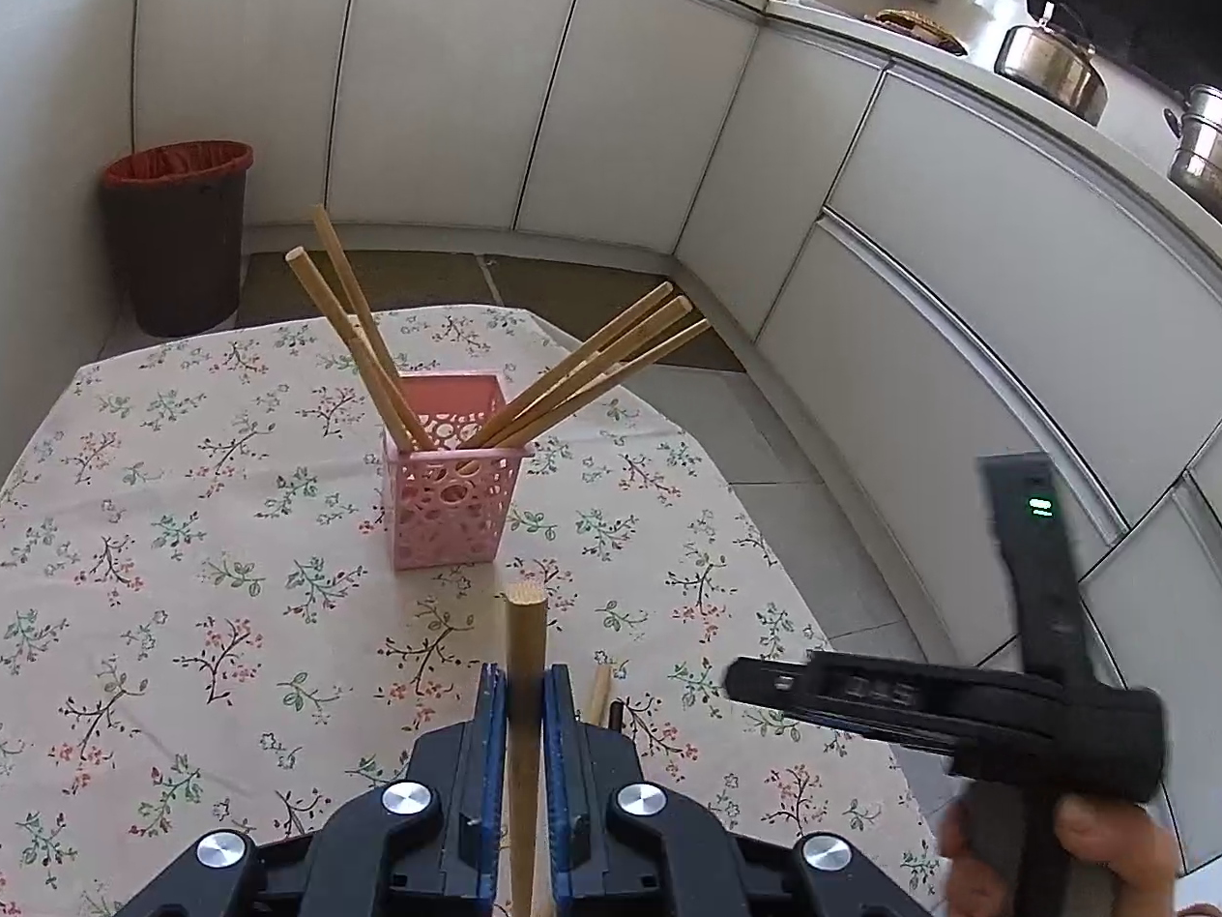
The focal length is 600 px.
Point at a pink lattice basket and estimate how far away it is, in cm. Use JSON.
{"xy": [445, 501], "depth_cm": 33.3}
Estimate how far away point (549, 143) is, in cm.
101.4
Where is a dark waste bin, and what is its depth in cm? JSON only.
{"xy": [171, 204], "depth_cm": 66.5}
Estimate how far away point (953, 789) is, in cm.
63.8
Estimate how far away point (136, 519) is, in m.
0.347
